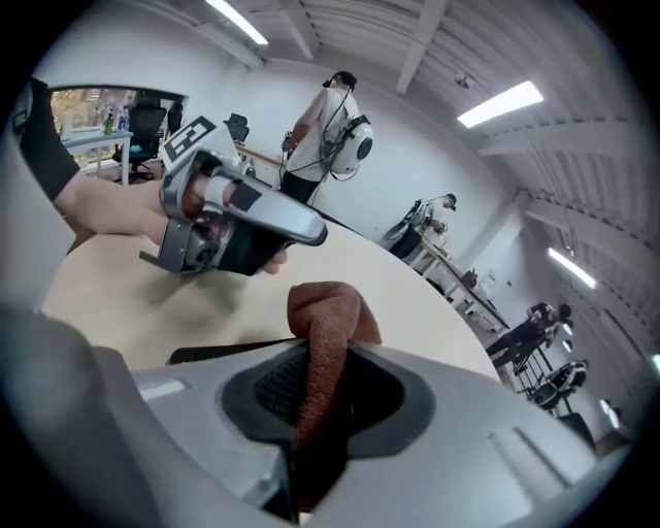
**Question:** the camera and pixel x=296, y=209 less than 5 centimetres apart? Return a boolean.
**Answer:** false

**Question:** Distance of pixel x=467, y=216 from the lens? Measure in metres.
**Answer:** 2.485 metres

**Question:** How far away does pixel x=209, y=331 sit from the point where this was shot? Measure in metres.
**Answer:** 0.125 metres

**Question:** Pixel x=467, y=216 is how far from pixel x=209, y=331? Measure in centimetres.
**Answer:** 387.2 centimetres

